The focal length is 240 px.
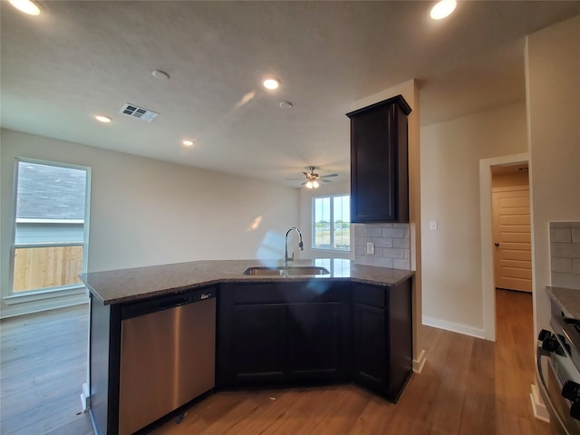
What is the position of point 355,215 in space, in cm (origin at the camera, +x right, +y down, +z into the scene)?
(62, -2, 221)

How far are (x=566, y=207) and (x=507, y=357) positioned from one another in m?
1.72

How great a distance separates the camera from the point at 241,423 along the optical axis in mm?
1563

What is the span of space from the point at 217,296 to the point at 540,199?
2.38m

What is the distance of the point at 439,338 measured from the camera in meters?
2.75

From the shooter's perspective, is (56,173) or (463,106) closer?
(463,106)

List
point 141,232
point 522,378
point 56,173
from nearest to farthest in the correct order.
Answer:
point 522,378 → point 56,173 → point 141,232

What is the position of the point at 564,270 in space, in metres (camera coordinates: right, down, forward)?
(1.76, 0.34, 1.52)

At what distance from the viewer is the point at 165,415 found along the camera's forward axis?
1.56 m

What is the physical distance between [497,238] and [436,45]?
503 cm

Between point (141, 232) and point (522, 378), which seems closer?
point (522, 378)

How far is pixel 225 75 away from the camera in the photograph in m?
2.10

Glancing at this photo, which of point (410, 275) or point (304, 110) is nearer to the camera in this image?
point (410, 275)

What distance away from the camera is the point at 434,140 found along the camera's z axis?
311 centimetres

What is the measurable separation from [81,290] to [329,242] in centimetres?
585

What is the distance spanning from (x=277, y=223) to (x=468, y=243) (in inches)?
203

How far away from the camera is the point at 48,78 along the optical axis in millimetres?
2139

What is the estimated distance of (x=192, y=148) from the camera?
4.08 metres

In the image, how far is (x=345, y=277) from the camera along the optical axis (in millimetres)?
1864

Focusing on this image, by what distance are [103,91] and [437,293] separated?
4430 millimetres

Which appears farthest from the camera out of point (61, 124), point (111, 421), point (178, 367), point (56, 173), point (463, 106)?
point (56, 173)

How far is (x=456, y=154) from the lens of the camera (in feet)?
9.71

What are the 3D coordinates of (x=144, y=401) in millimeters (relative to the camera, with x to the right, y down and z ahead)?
(-900, 1135, 1462)
